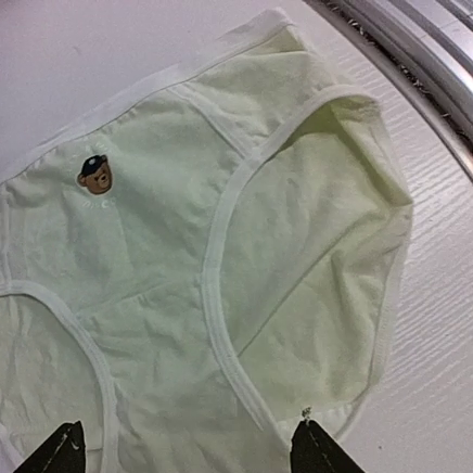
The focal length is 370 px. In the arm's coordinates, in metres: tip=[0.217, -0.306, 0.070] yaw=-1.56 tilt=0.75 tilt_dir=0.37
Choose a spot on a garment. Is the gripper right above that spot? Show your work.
Garment: pixel (174, 279)
Spot straight below the gripper: (236, 407)
Gap right in the picture ≈ -0.029 m
Gap up in the picture ≈ 0.060 m
Picture right, in the arm's axes = (cos(yaw), sin(yaw)) = (cos(-1.56), sin(-1.56)) = (0.011, -1.000)
Picture up, in the arm's axes = (-sin(yaw), cos(yaw)) = (1.000, 0.011)
Move = gap right × picture right + gap up × picture up = -0.029 × (0.011, -1.000) + 0.060 × (1.000, 0.011) = (0.060, 0.030) m
New position = tip + move = (0.217, -0.306) + (0.060, 0.030) = (0.277, -0.276) m
Length of the move = √(0.060² + 0.030²) = 0.067 m
Lined up (within 0.02 m)? 0.067 ≥ 0.02, so no
